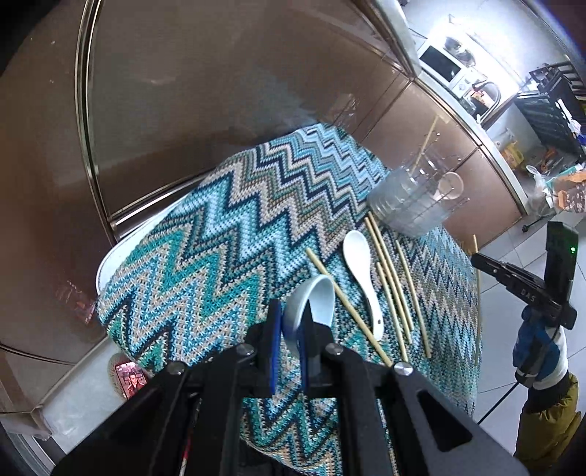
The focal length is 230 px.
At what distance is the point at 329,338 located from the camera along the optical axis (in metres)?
0.089

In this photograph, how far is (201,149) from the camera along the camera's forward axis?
0.249 meters

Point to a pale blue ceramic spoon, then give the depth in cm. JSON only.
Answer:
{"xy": [317, 298], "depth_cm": 13.4}

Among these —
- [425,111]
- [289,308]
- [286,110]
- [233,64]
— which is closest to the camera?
[289,308]

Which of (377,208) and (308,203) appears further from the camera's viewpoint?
(377,208)

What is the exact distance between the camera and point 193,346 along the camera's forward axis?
146mm

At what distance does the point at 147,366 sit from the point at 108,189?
17.0 centimetres

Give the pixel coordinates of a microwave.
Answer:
[441,63]

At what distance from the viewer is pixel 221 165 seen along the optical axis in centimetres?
24.6

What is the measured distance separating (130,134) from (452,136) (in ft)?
3.843

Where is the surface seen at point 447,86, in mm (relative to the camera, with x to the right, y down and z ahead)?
(1027, -1045, 909)

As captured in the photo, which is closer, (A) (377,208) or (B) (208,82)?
(B) (208,82)

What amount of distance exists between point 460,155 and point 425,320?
0.965 m

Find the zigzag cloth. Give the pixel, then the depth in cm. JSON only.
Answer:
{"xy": [205, 264], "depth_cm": 18.2}

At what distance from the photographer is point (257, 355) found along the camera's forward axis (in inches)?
2.98

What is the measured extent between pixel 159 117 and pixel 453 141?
114.7 cm

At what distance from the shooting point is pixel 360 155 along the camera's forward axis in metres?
0.455

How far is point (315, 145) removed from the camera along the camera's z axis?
0.382m

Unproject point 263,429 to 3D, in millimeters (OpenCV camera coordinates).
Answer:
(-20, 143, 132)

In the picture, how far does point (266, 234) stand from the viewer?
22.9 centimetres
